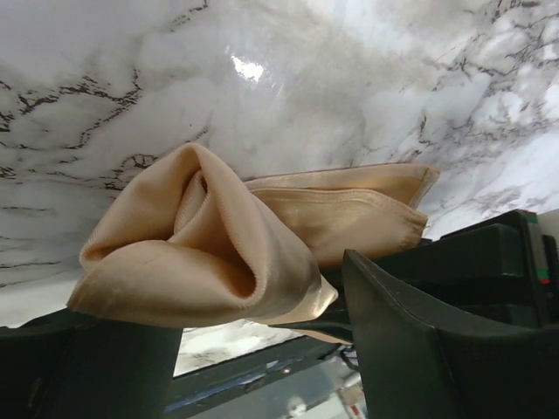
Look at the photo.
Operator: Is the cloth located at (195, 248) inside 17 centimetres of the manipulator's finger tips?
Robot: yes
